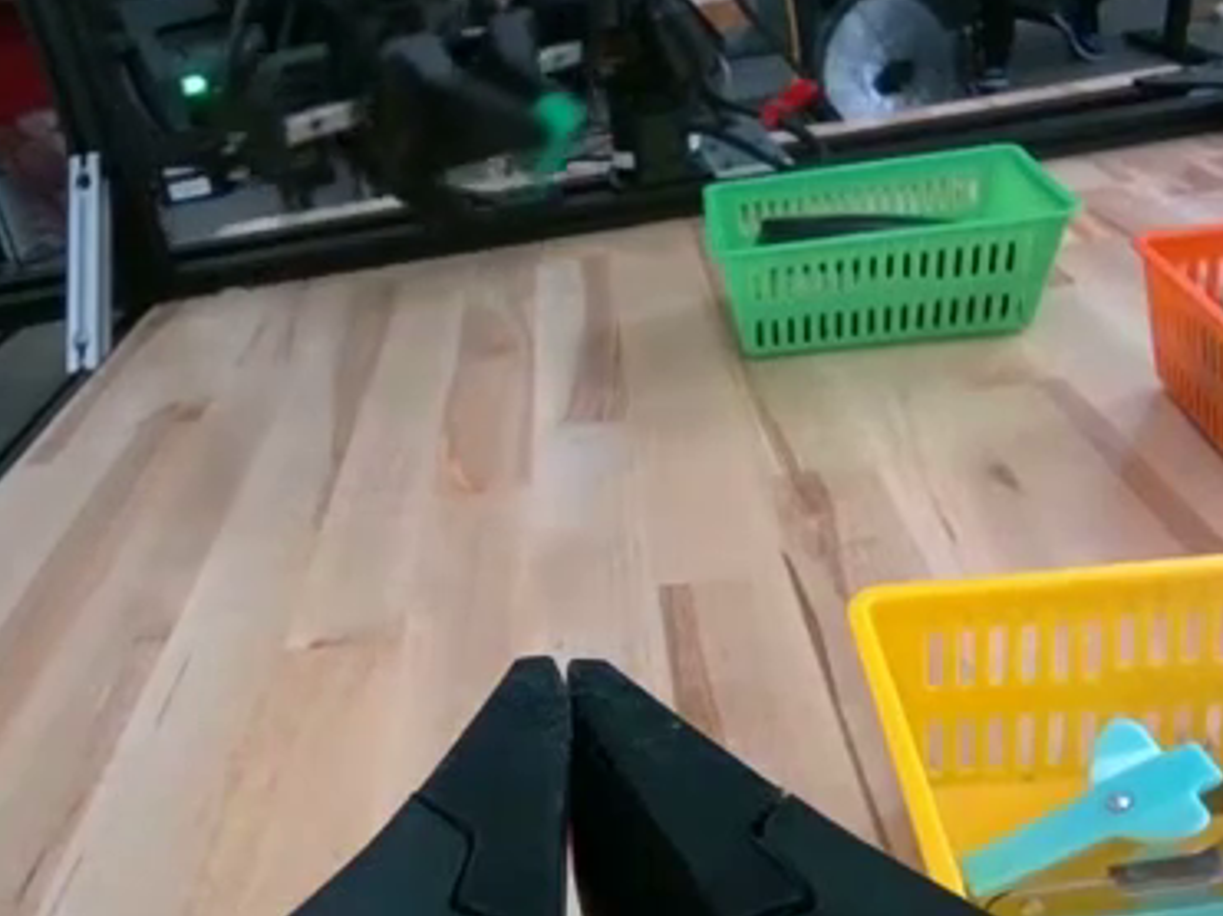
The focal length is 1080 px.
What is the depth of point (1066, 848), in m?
0.218
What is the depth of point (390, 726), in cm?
32.9
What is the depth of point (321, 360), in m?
0.599
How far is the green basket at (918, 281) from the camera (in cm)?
43.7
